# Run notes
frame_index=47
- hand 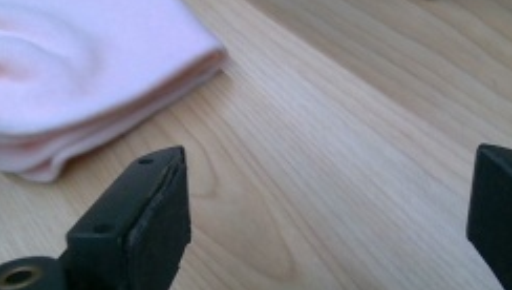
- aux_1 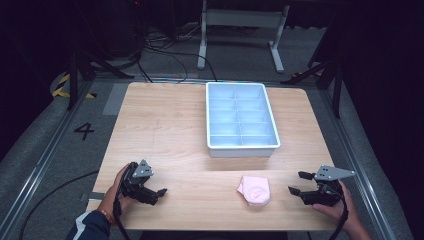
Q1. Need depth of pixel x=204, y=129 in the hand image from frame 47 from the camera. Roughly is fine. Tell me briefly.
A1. Close to 164 mm.

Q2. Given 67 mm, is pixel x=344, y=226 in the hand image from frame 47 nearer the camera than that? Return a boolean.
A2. False

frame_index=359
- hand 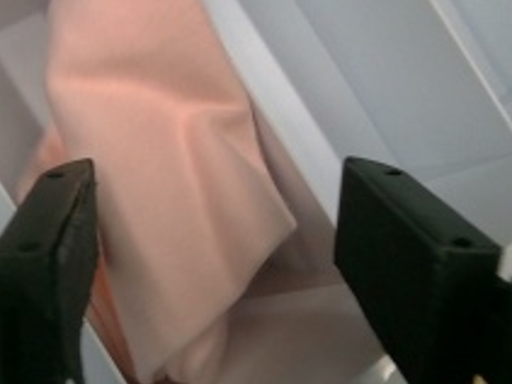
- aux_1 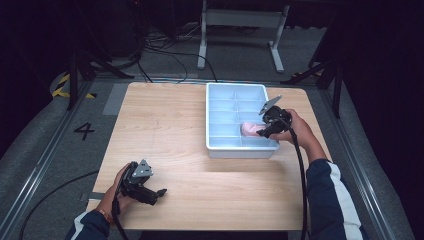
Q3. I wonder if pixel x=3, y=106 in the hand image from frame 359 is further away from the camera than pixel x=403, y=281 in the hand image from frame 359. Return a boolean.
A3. True

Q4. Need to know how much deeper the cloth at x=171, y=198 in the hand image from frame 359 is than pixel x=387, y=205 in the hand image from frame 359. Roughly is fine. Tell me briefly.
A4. I'd say 31 mm.

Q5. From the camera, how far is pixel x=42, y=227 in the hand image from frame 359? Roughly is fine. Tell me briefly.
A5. Maybe 70 mm.

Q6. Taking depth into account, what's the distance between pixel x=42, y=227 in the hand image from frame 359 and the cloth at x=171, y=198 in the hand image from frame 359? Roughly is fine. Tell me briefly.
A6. Just about 44 mm.

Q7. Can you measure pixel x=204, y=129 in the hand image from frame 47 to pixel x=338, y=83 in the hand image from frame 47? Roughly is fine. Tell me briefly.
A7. Around 53 mm.

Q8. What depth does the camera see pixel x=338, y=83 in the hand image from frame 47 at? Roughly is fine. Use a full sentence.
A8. The camera is 170 mm from pixel x=338, y=83 in the hand image from frame 47.

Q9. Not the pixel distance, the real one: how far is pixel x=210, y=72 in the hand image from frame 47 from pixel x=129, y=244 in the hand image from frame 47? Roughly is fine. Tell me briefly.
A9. Roughly 113 mm in a straight line.

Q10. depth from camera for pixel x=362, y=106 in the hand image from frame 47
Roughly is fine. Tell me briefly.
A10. 164 mm from the camera.

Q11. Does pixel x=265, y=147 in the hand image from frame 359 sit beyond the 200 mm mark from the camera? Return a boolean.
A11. False

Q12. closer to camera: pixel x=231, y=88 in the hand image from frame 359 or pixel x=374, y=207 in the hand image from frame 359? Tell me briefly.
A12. That's pixel x=374, y=207 in the hand image from frame 359.

